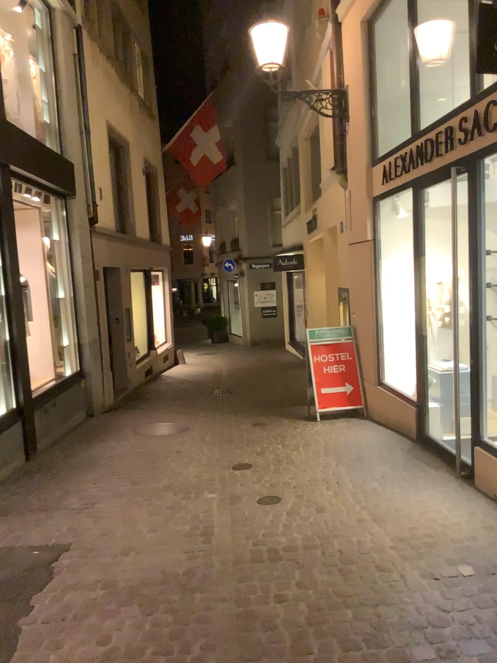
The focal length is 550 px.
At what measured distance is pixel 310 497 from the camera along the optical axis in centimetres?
423

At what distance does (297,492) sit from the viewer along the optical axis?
437 centimetres

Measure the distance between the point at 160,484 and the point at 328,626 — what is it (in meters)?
2.44

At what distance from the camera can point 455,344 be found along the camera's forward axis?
4.28 metres

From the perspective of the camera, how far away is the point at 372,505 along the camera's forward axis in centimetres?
398

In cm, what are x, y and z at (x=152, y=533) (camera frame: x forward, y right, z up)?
(371, -64, -141)

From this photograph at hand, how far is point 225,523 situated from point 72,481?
1738 mm

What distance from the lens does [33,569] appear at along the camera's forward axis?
3.23 m

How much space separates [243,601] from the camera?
9.34 feet

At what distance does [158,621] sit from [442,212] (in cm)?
349

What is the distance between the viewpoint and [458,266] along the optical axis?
417 centimetres

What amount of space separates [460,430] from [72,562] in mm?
2941

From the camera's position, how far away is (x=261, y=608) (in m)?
2.77

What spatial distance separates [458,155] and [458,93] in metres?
0.49

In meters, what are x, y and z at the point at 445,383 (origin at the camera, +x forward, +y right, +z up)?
(4.47, 1.61, -0.48)

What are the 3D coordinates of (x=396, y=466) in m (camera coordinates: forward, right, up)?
(4.70, 1.27, -1.21)

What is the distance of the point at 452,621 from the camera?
101 inches
